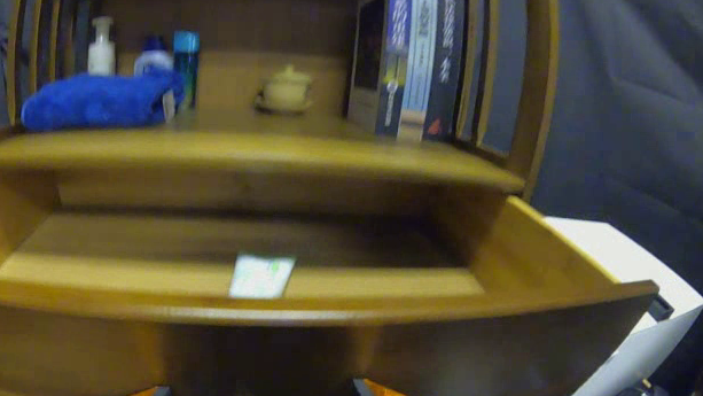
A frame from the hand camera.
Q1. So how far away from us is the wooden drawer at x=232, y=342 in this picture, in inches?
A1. 4.5 inches.

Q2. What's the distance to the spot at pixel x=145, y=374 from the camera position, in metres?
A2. 0.113 metres.

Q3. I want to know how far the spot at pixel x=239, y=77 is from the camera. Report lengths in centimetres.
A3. 60.4 centimetres.

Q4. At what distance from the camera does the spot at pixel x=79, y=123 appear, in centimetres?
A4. 33.4 centimetres.

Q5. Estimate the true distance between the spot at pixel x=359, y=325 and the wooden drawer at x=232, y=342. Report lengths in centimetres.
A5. 4.6 centimetres.

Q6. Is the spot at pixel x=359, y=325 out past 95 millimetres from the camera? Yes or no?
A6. Yes.

